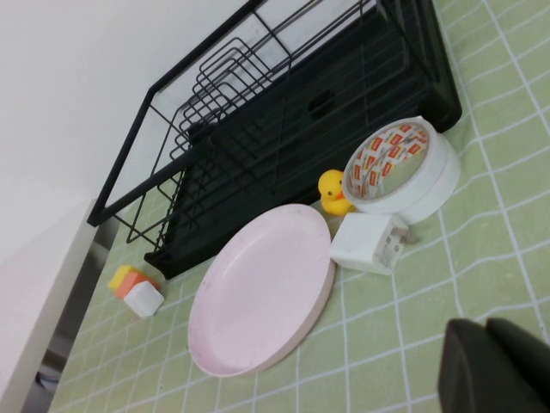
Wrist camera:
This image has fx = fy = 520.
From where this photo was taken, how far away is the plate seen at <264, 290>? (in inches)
Close to 19.5 inches.
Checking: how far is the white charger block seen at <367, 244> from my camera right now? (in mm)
403 millimeters from the camera.
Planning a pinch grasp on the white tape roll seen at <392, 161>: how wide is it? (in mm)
87 millimeters
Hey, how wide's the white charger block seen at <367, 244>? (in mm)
About 56 millimeters across.
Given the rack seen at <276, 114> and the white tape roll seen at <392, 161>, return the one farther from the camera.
That's the rack.
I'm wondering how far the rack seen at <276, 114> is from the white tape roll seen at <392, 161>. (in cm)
About 22.7 centimeters.
